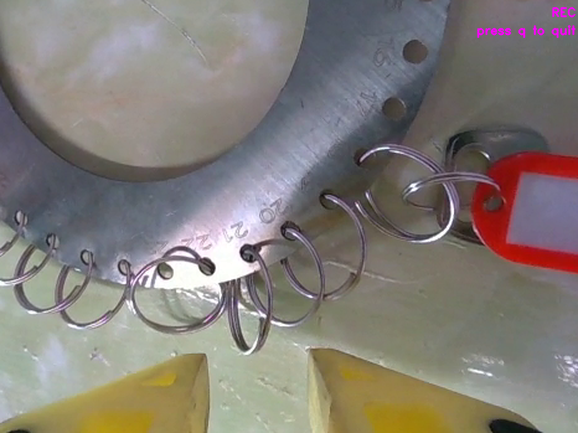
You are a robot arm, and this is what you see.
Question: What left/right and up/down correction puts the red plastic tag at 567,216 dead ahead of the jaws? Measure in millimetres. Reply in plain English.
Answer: Aiming the tool tip at the red plastic tag at 567,216 without moving forward requires 61 millimetres right and 27 millimetres up.

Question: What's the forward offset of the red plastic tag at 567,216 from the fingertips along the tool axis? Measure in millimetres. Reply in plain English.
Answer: Counting only the direction the gripper points, the red plastic tag at 567,216 is ahead of the jaw tips by 14 millimetres.

